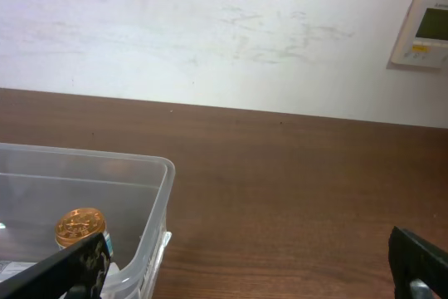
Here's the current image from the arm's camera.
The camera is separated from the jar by twenty-four centimetres.
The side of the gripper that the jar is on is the left.
